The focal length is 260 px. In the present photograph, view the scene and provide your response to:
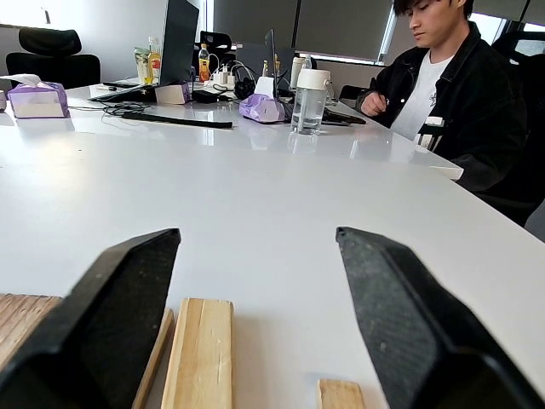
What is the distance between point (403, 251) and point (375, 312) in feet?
0.060

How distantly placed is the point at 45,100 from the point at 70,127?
0.341 ft

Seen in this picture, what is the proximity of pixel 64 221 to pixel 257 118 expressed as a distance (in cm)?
59.4

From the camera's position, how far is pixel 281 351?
165 millimetres

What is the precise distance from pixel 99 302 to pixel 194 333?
91 millimetres

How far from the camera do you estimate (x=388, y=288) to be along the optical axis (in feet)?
0.214

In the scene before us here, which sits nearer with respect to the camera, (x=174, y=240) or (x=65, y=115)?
(x=174, y=240)

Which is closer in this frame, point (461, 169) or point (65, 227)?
point (65, 227)

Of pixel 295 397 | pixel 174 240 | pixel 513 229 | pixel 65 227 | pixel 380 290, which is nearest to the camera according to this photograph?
pixel 380 290

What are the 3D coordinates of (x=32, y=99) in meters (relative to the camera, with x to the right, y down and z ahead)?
(-0.500, -0.256, 0.539)

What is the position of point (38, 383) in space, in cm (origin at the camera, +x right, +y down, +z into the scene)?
(-4.2, 3.0, 4.6)

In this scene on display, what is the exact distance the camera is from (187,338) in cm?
13.5

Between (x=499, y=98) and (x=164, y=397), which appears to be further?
(x=499, y=98)

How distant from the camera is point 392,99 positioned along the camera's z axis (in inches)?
37.80

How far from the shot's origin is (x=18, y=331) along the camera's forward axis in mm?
125

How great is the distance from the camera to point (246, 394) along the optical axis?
143 mm

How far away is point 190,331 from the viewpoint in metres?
0.138

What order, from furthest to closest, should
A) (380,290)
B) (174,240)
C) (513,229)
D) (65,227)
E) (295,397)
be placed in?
(513,229)
(65,227)
(295,397)
(174,240)
(380,290)

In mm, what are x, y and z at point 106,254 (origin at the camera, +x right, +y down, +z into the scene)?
(-44, 9, 70)

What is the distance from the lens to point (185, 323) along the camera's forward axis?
0.144 meters

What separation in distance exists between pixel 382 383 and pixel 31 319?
166mm

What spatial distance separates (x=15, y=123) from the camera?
521 mm

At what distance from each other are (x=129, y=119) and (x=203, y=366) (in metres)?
0.663
